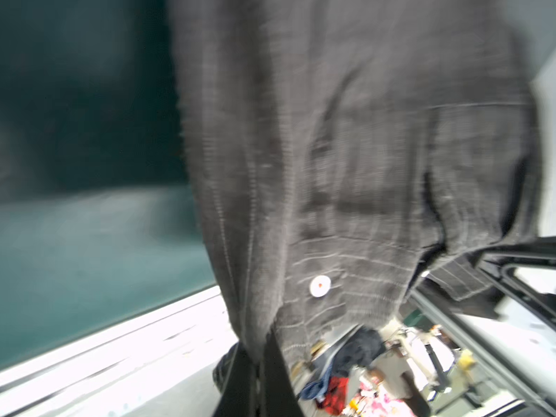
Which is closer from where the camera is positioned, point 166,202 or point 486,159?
point 166,202

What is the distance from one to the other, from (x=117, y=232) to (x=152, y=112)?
56 mm

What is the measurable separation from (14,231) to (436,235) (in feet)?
0.703

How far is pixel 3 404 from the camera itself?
0.382 ft

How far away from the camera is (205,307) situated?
19.0 cm

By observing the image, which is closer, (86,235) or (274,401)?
(274,401)

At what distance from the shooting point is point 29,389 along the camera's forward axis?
0.403 ft

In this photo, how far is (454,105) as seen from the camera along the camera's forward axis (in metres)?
0.156

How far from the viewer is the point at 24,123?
6.6 cm

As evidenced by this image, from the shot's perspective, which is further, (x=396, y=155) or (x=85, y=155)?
(x=396, y=155)

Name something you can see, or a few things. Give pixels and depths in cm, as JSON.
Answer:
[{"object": "button", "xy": [320, 286], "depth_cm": 14.6}]

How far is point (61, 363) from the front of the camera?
0.128 meters

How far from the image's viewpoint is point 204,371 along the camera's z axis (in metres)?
0.261

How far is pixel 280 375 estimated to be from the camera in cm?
7.0

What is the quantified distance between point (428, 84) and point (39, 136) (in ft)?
0.616

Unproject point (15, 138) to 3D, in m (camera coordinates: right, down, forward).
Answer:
(-0.082, -0.021, 0.066)

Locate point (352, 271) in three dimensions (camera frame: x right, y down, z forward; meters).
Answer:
(0.045, 0.036, 0.152)

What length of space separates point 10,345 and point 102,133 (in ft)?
0.361
